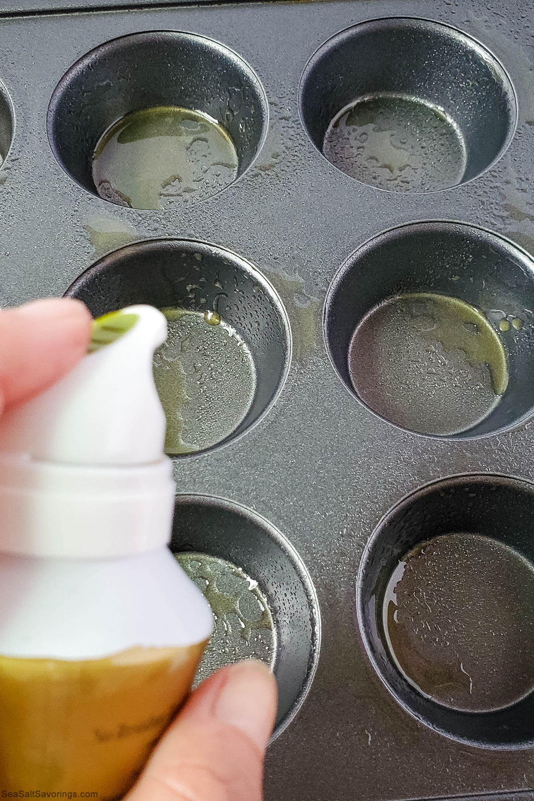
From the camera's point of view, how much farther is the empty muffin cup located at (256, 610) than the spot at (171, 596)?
0.094m
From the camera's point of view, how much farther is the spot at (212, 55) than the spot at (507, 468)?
0.050m
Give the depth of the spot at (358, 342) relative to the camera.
0.315m
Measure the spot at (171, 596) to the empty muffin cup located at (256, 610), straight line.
0.098m
